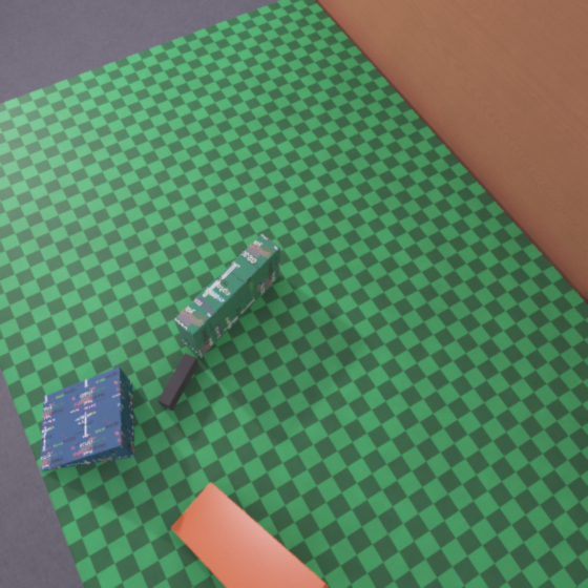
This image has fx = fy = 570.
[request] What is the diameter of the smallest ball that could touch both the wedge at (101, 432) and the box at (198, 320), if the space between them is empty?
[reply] ~8 cm.
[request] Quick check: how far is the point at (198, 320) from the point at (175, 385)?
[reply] ~8 cm.
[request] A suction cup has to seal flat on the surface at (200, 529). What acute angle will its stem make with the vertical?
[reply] ~30°.
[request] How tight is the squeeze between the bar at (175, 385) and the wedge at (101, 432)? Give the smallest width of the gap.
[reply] ~3 cm.
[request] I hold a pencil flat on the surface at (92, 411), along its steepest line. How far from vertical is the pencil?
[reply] ~59°.
